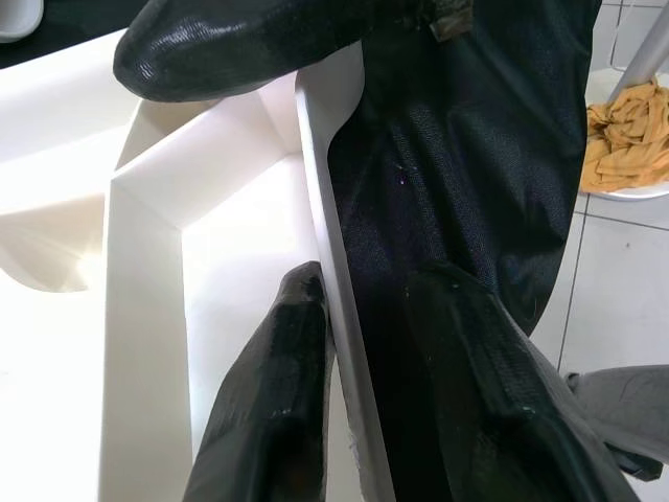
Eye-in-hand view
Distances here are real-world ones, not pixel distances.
[INFO] range pixel x=69, y=212 to pixel x=353, y=366: 13 cm.
[INFO] additional distance pixel x=387, y=88 beyond pixel x=130, y=409: 3 cm.
[INFO] Euclidean distance pixel x=442, y=75 to pixel x=501, y=155: 3 cm.
[INFO] estimated depth of pixel x=353, y=366: 8 cm.
[INFO] distance camera to pixel x=442, y=75: 14 cm.
